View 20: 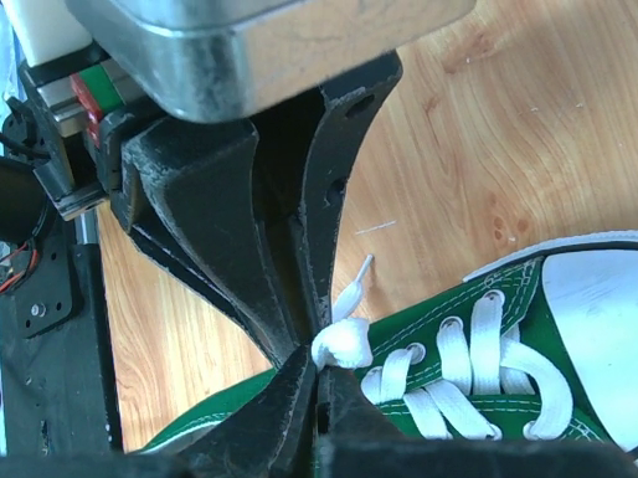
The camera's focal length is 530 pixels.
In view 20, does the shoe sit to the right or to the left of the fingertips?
Right.
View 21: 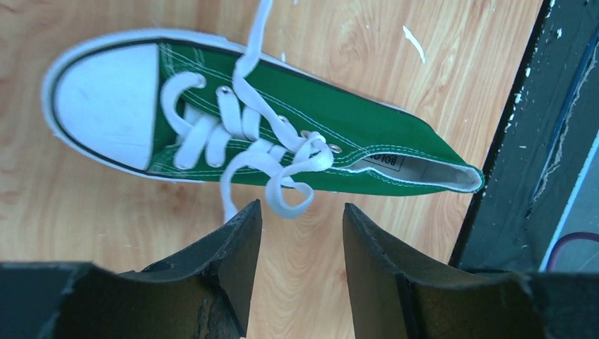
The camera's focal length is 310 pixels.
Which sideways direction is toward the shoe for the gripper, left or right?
Left.
